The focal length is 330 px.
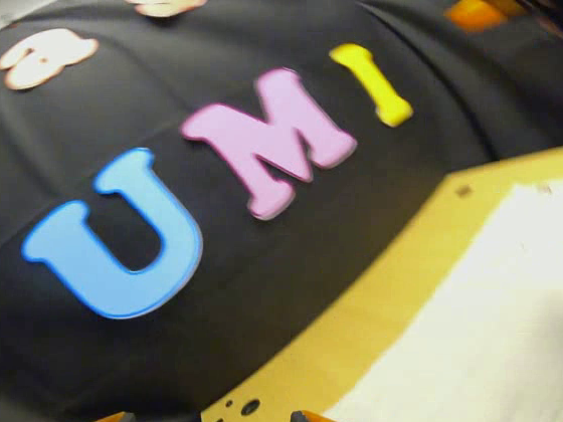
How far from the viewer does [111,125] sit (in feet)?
1.753

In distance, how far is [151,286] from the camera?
550 millimetres

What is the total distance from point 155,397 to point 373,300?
60.4 centimetres

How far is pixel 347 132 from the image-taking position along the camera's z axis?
741 millimetres

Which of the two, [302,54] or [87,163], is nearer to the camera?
[87,163]

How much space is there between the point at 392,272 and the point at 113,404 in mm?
806

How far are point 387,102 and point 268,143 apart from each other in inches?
16.07

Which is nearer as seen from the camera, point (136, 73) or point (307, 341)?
point (136, 73)

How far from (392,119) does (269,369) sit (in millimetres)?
821

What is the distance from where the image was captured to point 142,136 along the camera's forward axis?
55.7cm

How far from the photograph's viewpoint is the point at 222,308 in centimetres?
63.5

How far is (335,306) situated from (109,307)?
1.777ft

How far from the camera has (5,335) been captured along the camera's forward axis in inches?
16.45

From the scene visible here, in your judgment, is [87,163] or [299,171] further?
[299,171]

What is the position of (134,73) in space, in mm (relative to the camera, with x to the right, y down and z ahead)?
(-271, -333, 554)

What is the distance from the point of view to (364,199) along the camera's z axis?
766 mm

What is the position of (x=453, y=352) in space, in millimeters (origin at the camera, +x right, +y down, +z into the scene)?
(289, 227, 414)

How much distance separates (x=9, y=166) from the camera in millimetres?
446

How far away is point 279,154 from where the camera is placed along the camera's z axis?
25.69 inches

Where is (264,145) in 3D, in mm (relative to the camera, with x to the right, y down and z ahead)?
(-29, -152, 642)

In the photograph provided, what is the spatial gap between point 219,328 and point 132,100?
1.874ft
